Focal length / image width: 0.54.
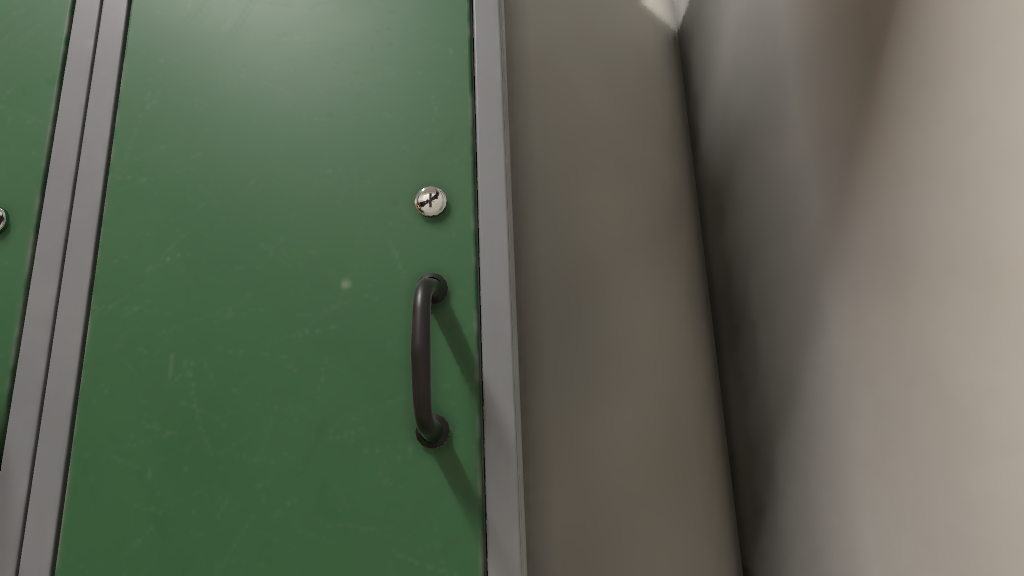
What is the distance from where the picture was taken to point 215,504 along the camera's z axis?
33.9cm

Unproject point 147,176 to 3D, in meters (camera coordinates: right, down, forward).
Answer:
(-0.252, -0.077, 0.390)

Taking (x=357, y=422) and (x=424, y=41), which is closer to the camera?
(x=357, y=422)

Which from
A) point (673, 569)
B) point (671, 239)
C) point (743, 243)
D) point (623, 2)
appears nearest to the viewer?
point (743, 243)

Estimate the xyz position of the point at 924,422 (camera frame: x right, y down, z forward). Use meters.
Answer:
(0.284, 0.093, 0.388)

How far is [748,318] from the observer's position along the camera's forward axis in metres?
0.68

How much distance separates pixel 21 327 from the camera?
1.210ft

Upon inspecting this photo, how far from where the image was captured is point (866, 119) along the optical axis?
0.44 metres

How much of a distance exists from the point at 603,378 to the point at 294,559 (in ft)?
1.74

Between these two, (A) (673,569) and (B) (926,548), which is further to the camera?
(A) (673,569)

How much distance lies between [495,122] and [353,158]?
102mm

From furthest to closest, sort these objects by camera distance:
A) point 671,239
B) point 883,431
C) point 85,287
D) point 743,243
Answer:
point 671,239
point 743,243
point 883,431
point 85,287

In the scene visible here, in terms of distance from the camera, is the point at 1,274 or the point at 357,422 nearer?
the point at 357,422

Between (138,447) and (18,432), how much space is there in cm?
7.8

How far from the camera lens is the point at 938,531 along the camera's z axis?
0.38 meters

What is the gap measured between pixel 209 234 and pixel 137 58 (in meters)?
0.15

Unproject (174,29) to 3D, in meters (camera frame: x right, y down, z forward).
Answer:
(-0.250, -0.191, 0.416)

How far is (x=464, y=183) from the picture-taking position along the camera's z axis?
383mm

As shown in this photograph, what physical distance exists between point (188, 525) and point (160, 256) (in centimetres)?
17.3

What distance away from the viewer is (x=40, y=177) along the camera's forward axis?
0.39 metres

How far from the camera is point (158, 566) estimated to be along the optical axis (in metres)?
0.33

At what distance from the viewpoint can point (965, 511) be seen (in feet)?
1.16

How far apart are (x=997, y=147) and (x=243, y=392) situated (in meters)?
0.47
